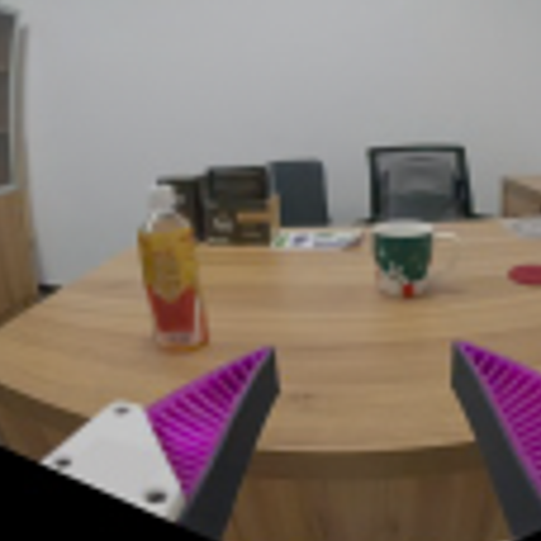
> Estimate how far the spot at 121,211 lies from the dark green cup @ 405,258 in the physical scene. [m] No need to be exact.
My estimate is 2.0 metres.
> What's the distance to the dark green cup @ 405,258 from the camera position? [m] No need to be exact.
Its depth is about 0.5 metres.
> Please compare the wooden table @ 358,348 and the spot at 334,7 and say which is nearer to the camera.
The wooden table @ 358,348.
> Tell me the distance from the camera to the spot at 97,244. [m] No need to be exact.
2.3 metres or so.
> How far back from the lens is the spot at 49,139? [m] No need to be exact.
The camera is 2.1 metres from the spot at 49,139.
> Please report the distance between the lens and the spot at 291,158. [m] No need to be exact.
Roughly 2.0 metres from the viewpoint.
